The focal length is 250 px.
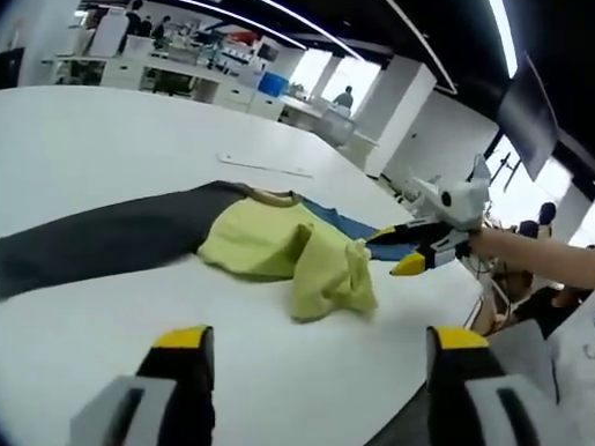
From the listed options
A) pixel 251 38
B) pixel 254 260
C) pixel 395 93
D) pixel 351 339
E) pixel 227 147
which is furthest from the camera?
pixel 251 38

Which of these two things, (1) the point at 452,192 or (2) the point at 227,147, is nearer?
(1) the point at 452,192

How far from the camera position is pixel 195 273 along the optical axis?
270mm

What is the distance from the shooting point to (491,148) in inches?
32.13

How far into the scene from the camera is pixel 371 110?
4.27 m

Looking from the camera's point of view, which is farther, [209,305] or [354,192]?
[354,192]

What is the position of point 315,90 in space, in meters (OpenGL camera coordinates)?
(0.451, 3.685, -6.069)

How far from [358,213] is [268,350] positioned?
19.49 inches

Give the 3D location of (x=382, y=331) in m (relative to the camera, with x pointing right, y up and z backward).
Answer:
(0.125, -0.161, -0.321)

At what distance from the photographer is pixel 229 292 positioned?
27.2 centimetres

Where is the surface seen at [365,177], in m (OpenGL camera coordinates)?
(0.305, 0.207, -1.055)

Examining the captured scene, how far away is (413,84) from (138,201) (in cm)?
482.4

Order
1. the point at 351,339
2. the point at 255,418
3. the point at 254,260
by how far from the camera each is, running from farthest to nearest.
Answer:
the point at 254,260 > the point at 351,339 > the point at 255,418

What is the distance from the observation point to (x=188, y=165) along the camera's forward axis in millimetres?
463

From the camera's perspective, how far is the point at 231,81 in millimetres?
2190

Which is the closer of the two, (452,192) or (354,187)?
(452,192)

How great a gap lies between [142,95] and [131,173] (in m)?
0.65

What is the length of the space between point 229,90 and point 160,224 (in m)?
2.29

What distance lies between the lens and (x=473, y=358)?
0.206 feet

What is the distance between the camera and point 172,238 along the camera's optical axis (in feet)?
0.94

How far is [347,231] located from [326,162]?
50.9cm

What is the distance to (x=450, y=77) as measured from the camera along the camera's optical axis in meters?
3.46

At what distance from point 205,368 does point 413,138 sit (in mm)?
5726
